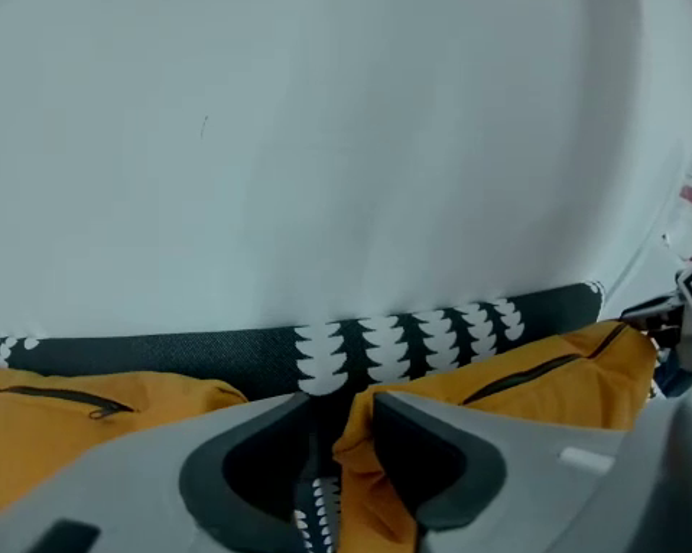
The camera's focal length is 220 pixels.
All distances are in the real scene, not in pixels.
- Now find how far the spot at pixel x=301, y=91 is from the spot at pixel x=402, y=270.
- 178 mm
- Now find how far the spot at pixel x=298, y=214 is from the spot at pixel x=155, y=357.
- 195 mm
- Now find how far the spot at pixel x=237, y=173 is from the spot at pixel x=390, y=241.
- 139 mm
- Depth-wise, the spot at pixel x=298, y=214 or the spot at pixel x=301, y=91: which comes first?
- the spot at pixel x=301, y=91
